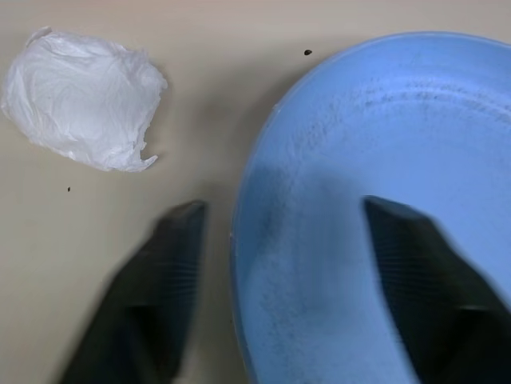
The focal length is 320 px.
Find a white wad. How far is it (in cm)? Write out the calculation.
Location: (79, 97)
Endpoints: (69, 158), (104, 40)
Size in the image = sqrt((104 - 69)^2 + (158 - 40)^2) = 123 px
Physical size: about 5.0 cm
Distance from the camera = focal length * physical size / size in the image = 320 * 5.0 / 123 = 13.0 cm
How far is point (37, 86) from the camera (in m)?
0.12
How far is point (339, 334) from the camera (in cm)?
11.2
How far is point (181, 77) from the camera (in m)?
0.16
